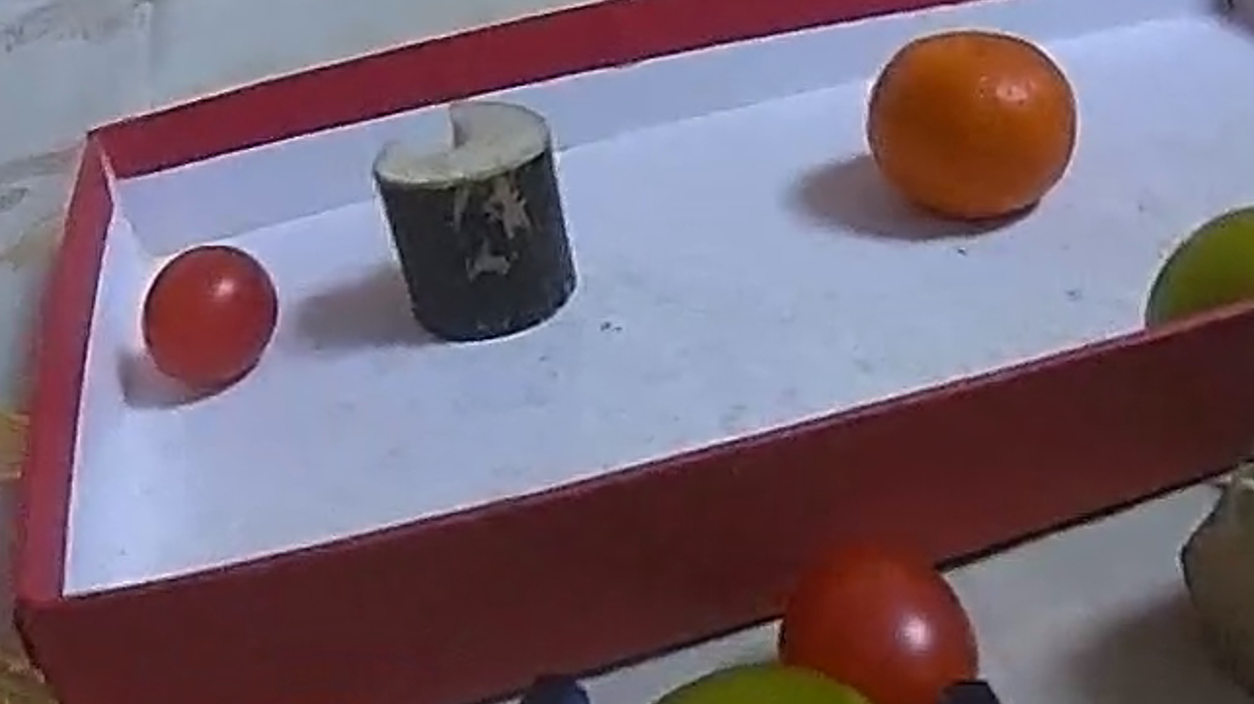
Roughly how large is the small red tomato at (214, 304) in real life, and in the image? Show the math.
True size ≈ 2.8 cm
Endpoints: (175, 382), (241, 251)
Size in pixels = √((241 − 175)² + (382 − 251)²) = 147 px
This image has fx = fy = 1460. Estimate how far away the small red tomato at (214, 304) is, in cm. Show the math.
Depth = focal length × true size ÷ size in pixels = 1460 × 2.8 ÷ 147 = 27.8 cm
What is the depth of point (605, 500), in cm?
17.9
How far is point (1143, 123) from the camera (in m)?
0.340
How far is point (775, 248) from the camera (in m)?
0.299
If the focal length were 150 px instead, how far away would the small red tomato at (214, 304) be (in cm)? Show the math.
Depth = focal length × true size ÷ size in pixels = 150 × 2.8 ÷ 147 = 2.9 cm
